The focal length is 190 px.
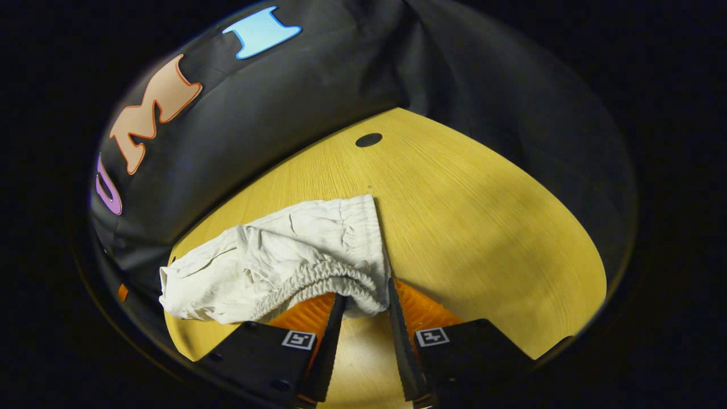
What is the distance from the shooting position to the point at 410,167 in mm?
245

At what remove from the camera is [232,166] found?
14.62 inches

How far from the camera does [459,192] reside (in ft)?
0.621

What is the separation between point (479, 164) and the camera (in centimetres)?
20.6

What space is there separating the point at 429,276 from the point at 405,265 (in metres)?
0.026

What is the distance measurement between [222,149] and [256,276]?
371 mm

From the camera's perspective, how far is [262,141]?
36.3 centimetres

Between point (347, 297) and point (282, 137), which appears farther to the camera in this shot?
point (282, 137)

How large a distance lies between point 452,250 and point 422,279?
41 millimetres

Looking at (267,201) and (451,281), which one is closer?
(451,281)

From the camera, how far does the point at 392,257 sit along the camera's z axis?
167mm

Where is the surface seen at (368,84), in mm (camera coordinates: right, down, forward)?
(10, -351, 351)

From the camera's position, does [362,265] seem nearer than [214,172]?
Yes

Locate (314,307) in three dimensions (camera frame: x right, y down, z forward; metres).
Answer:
(-0.032, 0.073, 0.100)

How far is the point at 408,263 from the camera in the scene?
0.158m

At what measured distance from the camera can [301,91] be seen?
0.312 m

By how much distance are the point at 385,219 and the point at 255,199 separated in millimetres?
298

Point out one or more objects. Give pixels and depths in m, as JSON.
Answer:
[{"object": "trousers", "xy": [295, 261], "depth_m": 0.181}]
